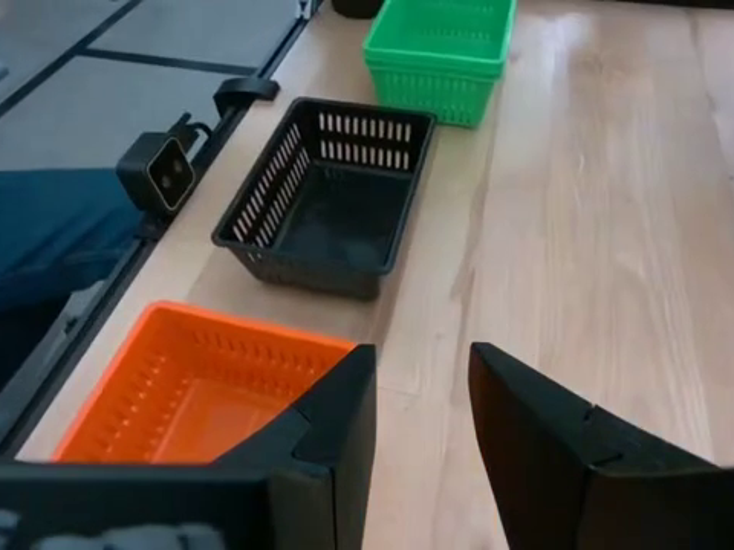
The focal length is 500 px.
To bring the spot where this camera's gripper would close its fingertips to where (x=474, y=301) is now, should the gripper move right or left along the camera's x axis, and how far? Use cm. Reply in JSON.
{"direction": "right", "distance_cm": 5.9}

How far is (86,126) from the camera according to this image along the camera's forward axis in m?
1.811

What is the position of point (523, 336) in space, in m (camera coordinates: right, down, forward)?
(0.098, 0.039, 0.307)

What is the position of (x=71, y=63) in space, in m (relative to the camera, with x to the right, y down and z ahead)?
(-1.255, -0.899, 2.105)

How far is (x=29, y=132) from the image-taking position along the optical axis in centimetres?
180.9

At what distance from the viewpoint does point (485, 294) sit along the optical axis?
1.076 feet

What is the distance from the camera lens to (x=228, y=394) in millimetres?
284

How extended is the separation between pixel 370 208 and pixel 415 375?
0.143 meters

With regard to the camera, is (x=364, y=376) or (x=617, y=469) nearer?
(x=617, y=469)

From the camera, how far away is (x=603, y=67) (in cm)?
49.0

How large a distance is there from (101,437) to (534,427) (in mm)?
217

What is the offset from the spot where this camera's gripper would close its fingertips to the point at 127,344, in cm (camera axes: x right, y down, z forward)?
(-12.6, 1.4, 12.6)

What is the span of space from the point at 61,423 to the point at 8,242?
1.625 ft

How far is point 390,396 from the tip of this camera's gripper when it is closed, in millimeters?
185

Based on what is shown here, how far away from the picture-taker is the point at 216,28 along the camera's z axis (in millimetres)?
2243

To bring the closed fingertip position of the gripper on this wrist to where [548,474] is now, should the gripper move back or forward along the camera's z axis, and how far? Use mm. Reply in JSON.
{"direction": "back", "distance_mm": 41}

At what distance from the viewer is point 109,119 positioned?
1.831 meters

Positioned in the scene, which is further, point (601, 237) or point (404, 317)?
point (601, 237)

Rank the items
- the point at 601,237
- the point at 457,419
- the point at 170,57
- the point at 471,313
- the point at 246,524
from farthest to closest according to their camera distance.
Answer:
1. the point at 170,57
2. the point at 601,237
3. the point at 471,313
4. the point at 457,419
5. the point at 246,524

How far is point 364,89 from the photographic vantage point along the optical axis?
0.485m

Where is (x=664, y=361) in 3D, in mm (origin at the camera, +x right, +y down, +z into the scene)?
(178, 52, 292)

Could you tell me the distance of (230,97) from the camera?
48.3cm

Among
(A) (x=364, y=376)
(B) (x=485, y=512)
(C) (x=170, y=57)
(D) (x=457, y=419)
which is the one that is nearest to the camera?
(A) (x=364, y=376)

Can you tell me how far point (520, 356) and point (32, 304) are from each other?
726mm

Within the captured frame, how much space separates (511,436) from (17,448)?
305 millimetres

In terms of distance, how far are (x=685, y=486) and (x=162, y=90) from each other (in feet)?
7.191

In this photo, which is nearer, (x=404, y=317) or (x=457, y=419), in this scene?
(x=457, y=419)
